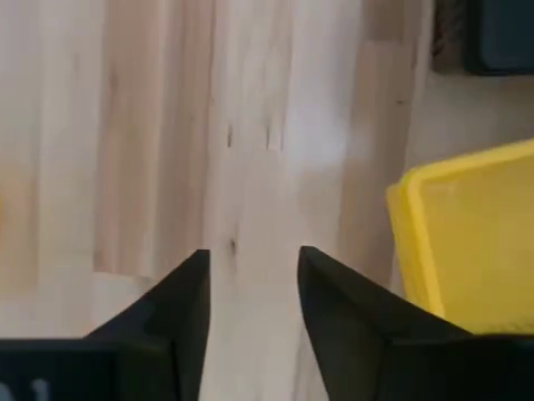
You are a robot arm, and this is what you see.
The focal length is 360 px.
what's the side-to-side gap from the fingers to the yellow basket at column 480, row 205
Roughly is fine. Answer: Close to 0.14 m right.
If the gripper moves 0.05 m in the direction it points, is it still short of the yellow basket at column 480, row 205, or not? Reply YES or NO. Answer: YES
